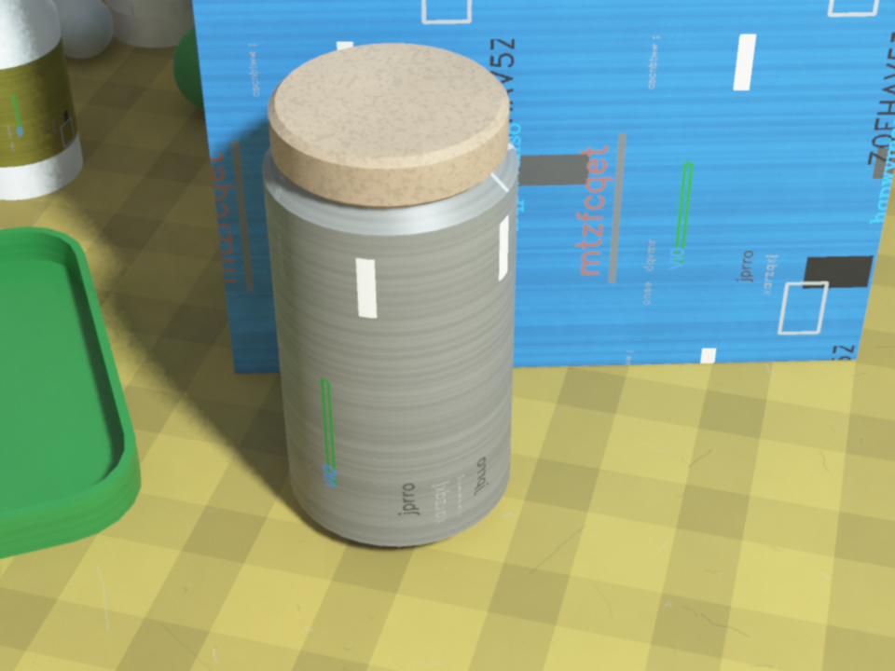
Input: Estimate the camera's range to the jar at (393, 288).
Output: It's 16.3 inches away.
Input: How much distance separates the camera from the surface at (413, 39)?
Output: It's about 18.4 inches away.
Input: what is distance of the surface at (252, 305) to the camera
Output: About 20.7 inches.
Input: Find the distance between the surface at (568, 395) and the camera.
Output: 21.1 inches, roughly.
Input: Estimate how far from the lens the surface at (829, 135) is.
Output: Somewhere near 19.4 inches.
